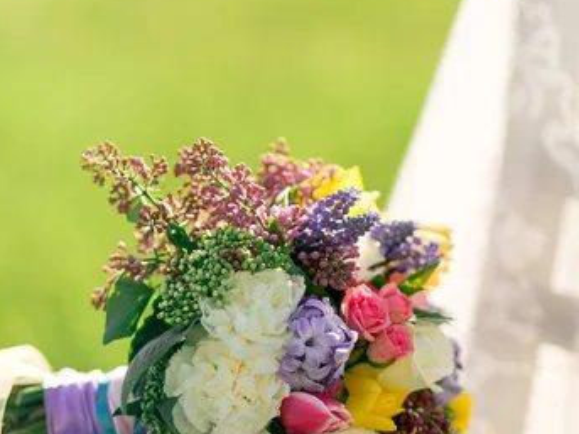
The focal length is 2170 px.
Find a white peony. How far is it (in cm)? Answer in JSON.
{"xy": [223, 396], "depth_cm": 129.1}
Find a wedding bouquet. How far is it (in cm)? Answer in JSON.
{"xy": [279, 368], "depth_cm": 130.8}
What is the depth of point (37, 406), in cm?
145.1
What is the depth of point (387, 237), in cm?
139.9
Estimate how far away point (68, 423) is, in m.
1.441
